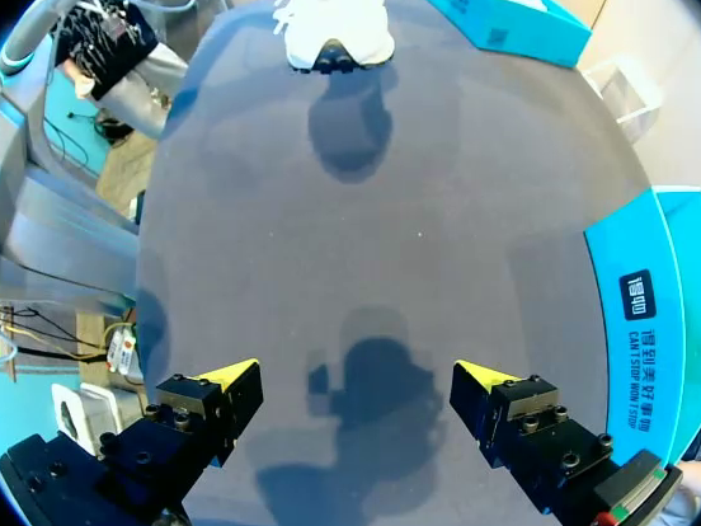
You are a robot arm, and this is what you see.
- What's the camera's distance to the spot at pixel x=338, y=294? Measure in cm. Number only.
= 28
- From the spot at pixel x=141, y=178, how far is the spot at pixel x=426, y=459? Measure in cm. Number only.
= 204
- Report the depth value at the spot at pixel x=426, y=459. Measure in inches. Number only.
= 9
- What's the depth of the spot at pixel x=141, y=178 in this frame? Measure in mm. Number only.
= 1348
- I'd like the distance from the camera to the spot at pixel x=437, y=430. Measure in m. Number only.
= 0.23
